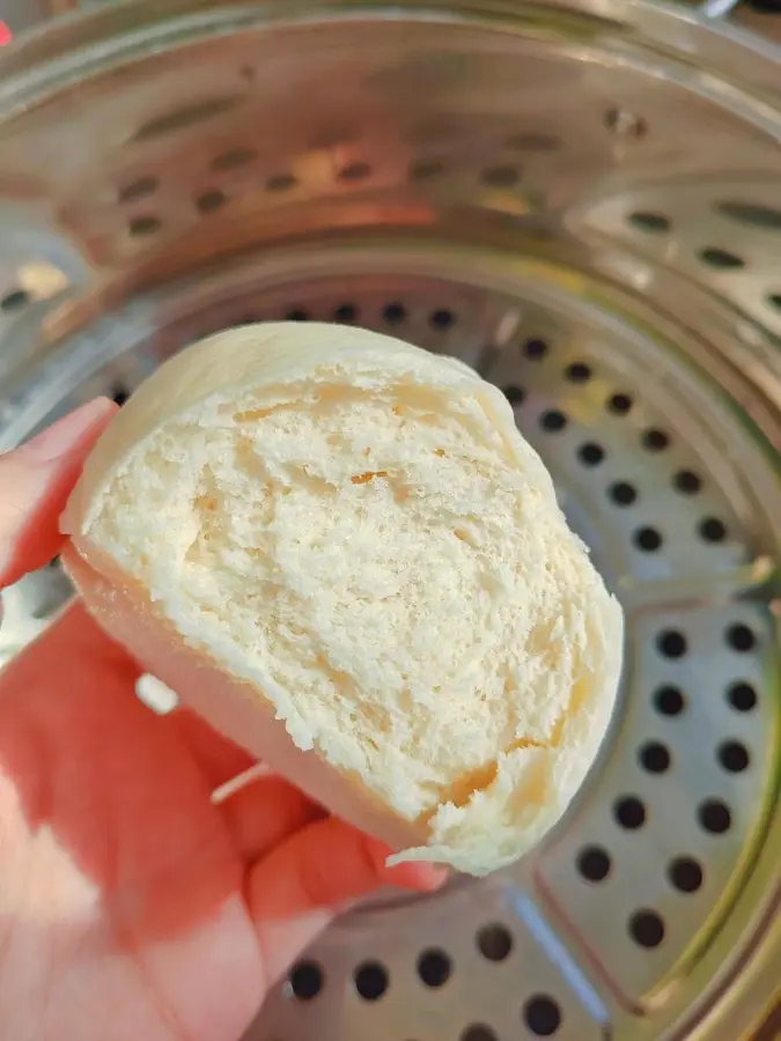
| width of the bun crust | 8 centimetres. |
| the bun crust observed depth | 20 centimetres. |
